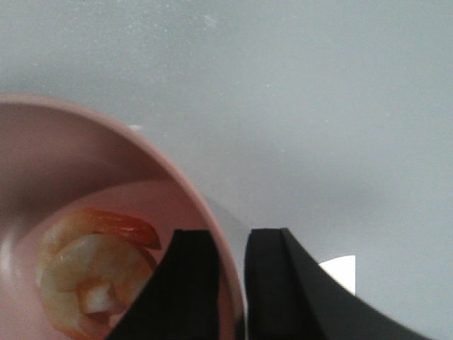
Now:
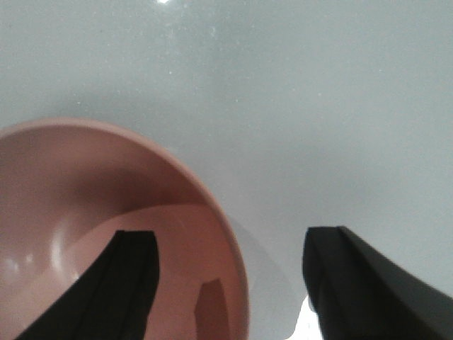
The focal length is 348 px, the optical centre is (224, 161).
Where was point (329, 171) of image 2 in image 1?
[363, 144]
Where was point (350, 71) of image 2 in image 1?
[380, 23]
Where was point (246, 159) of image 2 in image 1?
[265, 139]
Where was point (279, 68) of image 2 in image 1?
[295, 26]
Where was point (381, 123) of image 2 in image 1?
[419, 83]
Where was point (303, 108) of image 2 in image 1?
[327, 73]
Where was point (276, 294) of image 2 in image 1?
hidden
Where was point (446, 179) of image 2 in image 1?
out of view
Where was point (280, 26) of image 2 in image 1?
out of view
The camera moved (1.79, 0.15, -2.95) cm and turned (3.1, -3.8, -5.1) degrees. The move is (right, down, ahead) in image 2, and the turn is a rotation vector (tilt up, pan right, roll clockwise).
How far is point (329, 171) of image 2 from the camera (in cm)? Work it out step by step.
Same point in image 1: (363, 144)
Lens distortion: small
Without the rotation = (363, 144) rotated by (-3.1, 3.8, 5.1) degrees = (391, 176)
Shift in x = 391 - 329 = 62 px
Pixels from centre = 391 - 224 = 167 px
Depth = (focal length · move right - pixels from centre · move ahead) / shift = (348 · 1.79 - 167 · (-2.95)) / 62 = (622.92 - (-492.65)) / 62 = 1115.57 / 62 = 18.0 cm
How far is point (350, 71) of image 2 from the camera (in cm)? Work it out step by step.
Same point in image 1: (380, 23)
Lens distortion: small
Without the rotation = (380, 23) rotated by (-3.1, 3.8, 5.1) degrees = (416, 56)
Shift in x = 416 - 350 = 66 px
Pixels from centre = 416 - 224 = 192 px
Depth = (focal length · move right - pixels from centre · move ahead) / shift = (348 · 1.79 - 192 · (-2.95)) / 66 = (622.92 - (-566.4)) / 66 = 1189.32 / 66 = 18.0 cm
